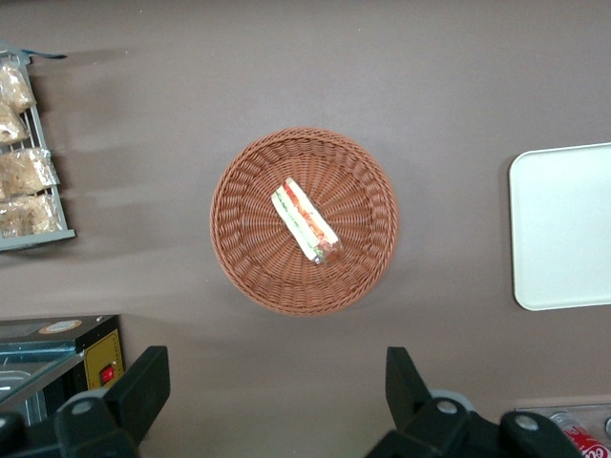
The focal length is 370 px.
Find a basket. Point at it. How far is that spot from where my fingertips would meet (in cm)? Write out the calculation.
Where the fingertips would meet: at (280, 352), depth ≈ 16.3 cm
Basket: at (239, 263), depth ≈ 60.9 cm
Ahead = object depth - fingertip depth = 60.9 - 16.3 = 44.6 cm
Right of the fingertips ≈ -10.1 cm
Down from the fingertips ≈ -0.3 cm
Straight-line distance = √(ahead² + right² + down²) = √(44.6² + (-10.1)² + (-0.3)²) = 45.7 cm
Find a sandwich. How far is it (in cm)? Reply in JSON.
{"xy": [306, 220], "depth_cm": 54.7}
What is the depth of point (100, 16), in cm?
61.0
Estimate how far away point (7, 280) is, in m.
0.67
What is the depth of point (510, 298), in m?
0.63
